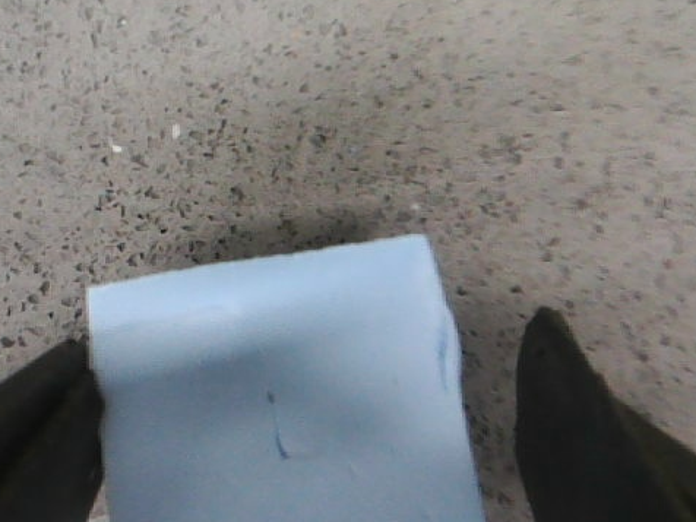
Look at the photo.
Less than 9 cm between the lens and the spot at x=183, y=372? Answer yes or no.
No.
Less than 9 cm between the lens and the spot at x=203, y=423? Answer yes or no.
No.
Less than 15 cm between the lens and the spot at x=60, y=458? Answer yes or no.
Yes.
Less than 40 cm between the lens and the spot at x=508, y=184? Answer yes or no.
Yes.
Less than 5.6 cm between the lens and the spot at x=296, y=268? Answer yes or no.
No.
